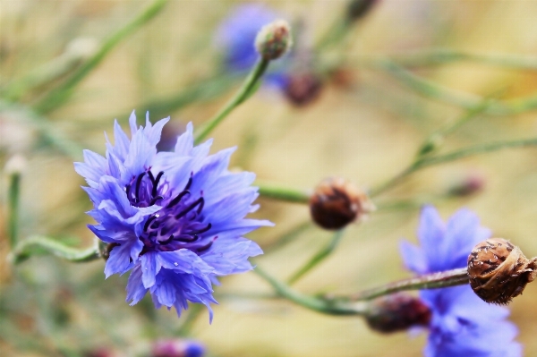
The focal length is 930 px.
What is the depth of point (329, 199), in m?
0.199
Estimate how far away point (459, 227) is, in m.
0.190
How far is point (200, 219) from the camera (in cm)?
17.2
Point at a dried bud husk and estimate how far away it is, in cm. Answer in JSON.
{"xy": [397, 313], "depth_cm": 20.0}
